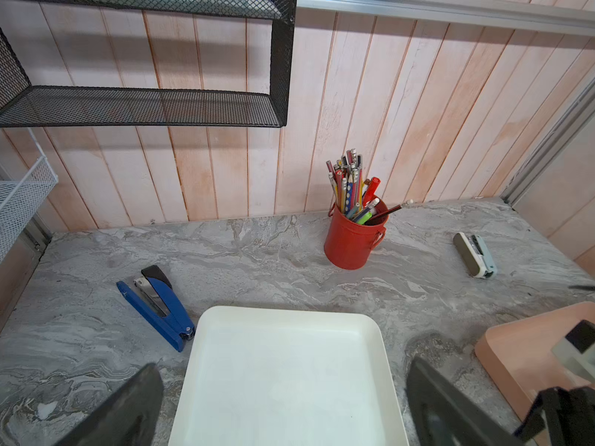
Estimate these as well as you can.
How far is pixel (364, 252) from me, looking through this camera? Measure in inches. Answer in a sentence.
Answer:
The z-distance from the camera to pixel (364, 252) is 18.3 inches.
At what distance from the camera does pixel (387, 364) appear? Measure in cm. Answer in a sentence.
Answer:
From the lens, pixel (387, 364) is about 34.2 centimetres away.
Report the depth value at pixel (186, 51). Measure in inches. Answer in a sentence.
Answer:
The camera sees pixel (186, 51) at a depth of 14.6 inches.
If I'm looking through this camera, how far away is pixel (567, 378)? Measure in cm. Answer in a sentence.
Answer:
The distance from the camera to pixel (567, 378) is 39.9 centimetres.
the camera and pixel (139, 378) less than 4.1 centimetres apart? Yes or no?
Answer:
No.
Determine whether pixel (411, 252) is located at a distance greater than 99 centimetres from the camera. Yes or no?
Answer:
No.
